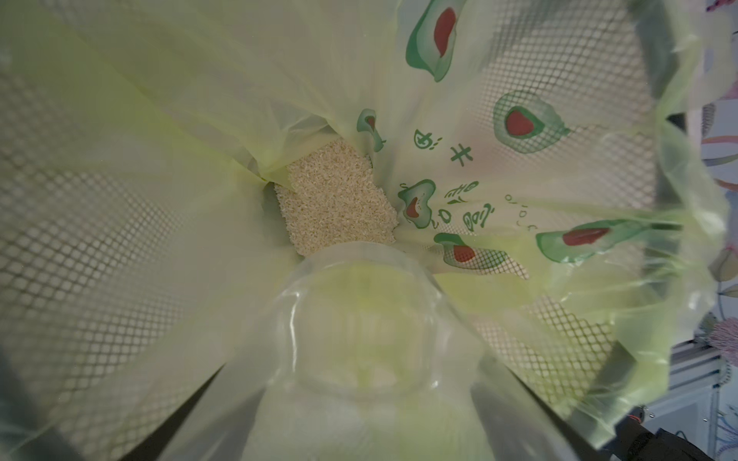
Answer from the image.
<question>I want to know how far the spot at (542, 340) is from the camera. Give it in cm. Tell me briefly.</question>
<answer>The distance from the camera to the spot at (542, 340) is 12.3 cm.</answer>
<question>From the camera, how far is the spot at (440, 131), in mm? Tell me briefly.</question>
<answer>The camera is separated from the spot at (440, 131) by 186 mm.</answer>
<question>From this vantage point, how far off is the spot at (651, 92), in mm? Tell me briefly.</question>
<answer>Along the camera's viewing axis, the spot at (651, 92) is 93 mm out.</answer>
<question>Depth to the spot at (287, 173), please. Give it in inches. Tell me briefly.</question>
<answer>The estimated depth of the spot at (287, 173) from the camera is 11.6 in.</answer>
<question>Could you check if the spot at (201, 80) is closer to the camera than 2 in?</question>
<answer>Nope</answer>
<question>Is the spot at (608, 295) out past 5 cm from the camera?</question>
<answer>Yep</answer>
